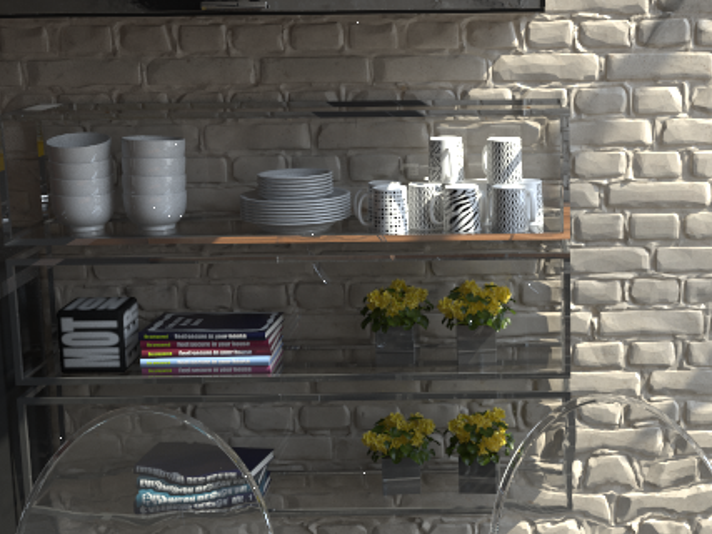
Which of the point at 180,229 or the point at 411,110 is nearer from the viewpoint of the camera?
the point at 411,110

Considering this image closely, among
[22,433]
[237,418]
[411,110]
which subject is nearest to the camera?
[411,110]

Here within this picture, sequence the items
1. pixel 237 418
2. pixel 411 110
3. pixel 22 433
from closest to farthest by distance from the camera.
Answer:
pixel 411 110
pixel 22 433
pixel 237 418

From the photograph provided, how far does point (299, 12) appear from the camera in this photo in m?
3.13

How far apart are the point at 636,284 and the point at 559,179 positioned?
32cm

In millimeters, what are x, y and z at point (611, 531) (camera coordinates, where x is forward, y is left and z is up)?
(2188, -382, -397)

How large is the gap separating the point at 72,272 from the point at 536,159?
1150mm

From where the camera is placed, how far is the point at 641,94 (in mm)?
3452

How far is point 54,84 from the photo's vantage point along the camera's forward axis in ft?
11.8

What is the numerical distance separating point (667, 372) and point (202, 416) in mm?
1150

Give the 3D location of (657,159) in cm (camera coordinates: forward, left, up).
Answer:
(348, -72, 26)

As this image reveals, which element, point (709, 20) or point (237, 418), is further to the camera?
point (237, 418)

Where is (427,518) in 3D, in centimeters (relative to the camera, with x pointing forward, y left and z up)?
(372, -18, -63)

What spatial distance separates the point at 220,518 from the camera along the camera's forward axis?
88.5 inches

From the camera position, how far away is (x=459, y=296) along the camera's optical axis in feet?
11.2

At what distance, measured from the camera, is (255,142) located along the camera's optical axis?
355 cm

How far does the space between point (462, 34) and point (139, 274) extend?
0.97m

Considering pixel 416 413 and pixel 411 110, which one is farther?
pixel 416 413

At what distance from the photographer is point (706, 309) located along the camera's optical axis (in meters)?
3.54

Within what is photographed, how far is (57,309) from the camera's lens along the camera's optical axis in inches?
145

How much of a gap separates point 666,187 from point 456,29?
63 centimetres

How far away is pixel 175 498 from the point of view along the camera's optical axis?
7.39 feet

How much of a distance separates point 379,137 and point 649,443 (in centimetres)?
147
